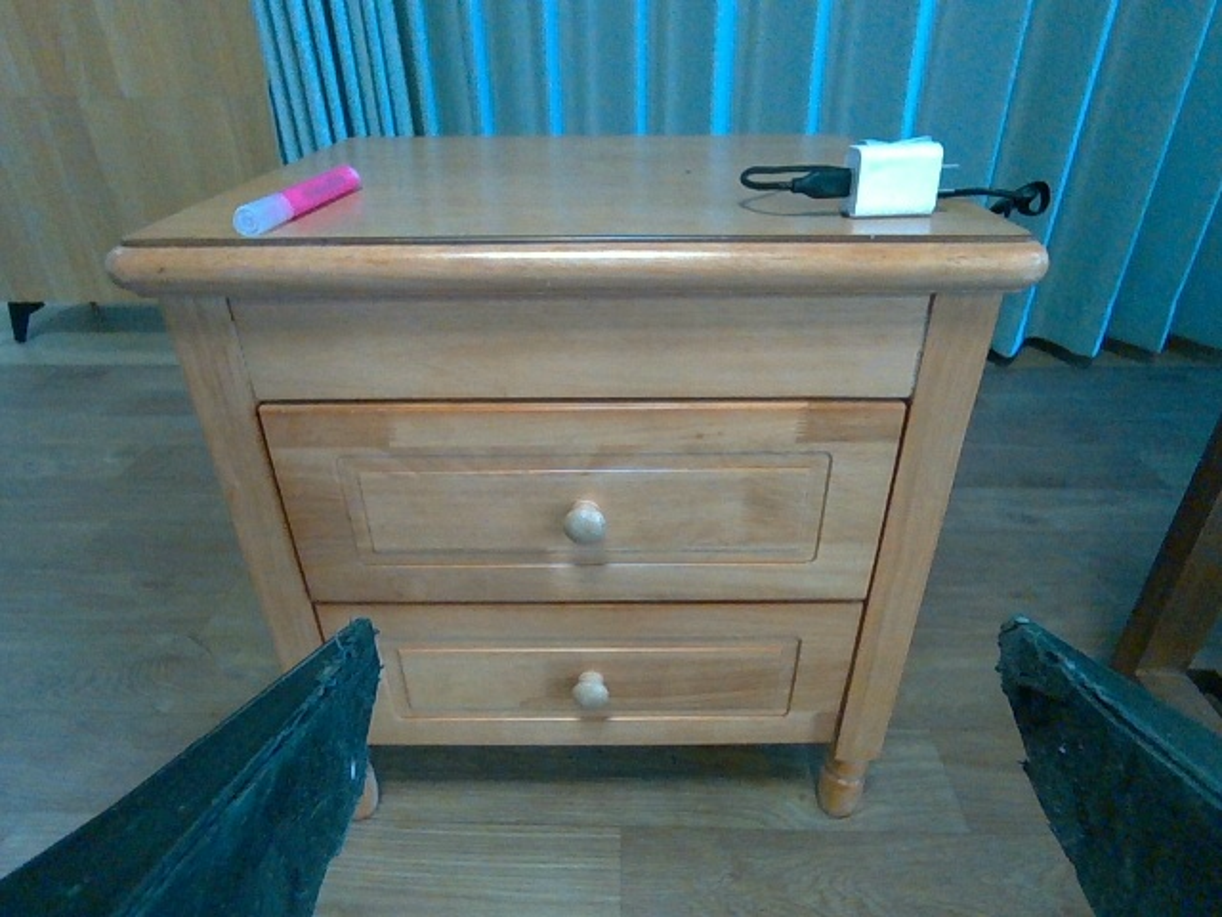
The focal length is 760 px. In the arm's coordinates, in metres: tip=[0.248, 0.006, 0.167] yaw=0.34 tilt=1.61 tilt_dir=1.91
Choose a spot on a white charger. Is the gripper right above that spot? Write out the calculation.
White charger: at (896, 176)
Where the gripper would land: below the image
Error right in the image ≈ 0.146 m
Error up in the image ≈ 0.365 m
Image right, in the arm's axes = (cos(yaw), sin(yaw)) = (cos(0.34), sin(0.34)) = (0.943, 0.333)
Image up, in the arm's axes = (-sin(yaw), cos(yaw)) = (-0.333, 0.943)
Move = error right · image right + error up · image up = 0.146 · (0.943, 0.333) + 0.365 · (-0.333, 0.943) = (0.016, 0.393) m
New position = tip + move = (0.248, 0.006) + (0.016, 0.393) = (0.264, 0.399) m
Distance to move = √(0.016² + 0.393²) = 0.393 m
Lined up (within 0.02 m)? 0.393 ≥ 0.02, so no
